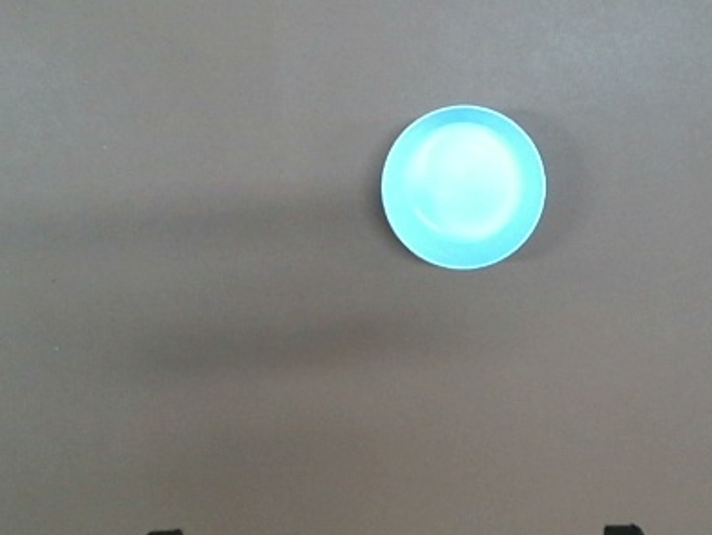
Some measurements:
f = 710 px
Query: camera to the point at (x=108, y=289) distance pls
Result: 62.2 centimetres
Query: How far does the point at (x=269, y=165) lie from the point of view of this shot?
Result: 57.7 centimetres
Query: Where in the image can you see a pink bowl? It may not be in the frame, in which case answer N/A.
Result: N/A
Query: Give a pixel on a blue bowl, and its distance along the optical axis in centimetres. It may not be in the frame, in which case answer N/A.
Result: (x=464, y=190), 55.5 centimetres
